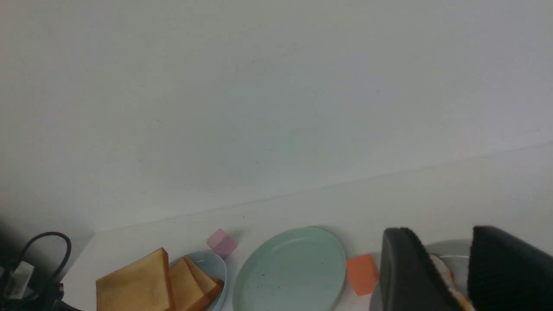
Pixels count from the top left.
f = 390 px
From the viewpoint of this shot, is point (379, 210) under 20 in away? no
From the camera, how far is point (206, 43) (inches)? approximately 23.5 in
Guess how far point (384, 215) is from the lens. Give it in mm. approximately 631 mm
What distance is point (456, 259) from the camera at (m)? approximately 0.509 m
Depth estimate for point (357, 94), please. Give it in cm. approximately 60.8 cm
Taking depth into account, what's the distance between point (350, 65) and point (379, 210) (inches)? approximately 9.4 in
